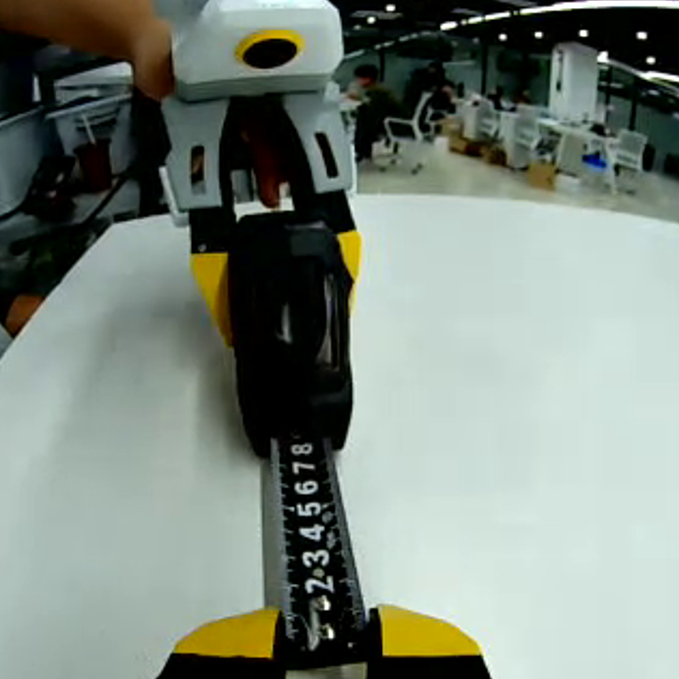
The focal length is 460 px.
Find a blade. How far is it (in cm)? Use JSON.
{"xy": [319, 583], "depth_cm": 12.0}
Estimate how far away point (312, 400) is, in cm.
16.6
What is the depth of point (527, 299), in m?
0.30
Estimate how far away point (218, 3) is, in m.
0.13
